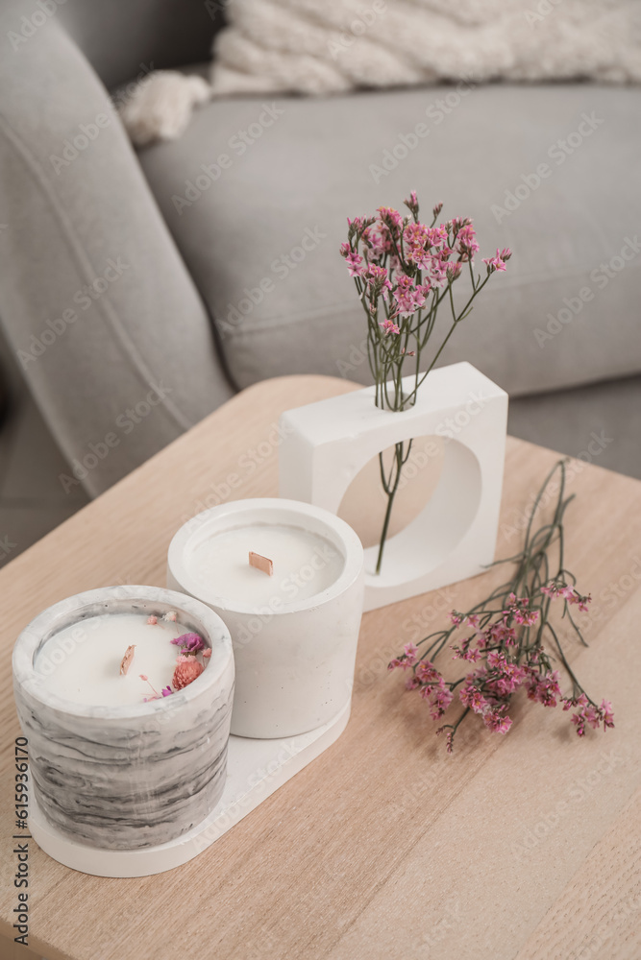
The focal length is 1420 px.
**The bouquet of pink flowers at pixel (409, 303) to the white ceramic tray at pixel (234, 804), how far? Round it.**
22 centimeters

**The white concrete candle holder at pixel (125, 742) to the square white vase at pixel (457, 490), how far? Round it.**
27 centimeters

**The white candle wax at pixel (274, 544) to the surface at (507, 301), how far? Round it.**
45 centimeters

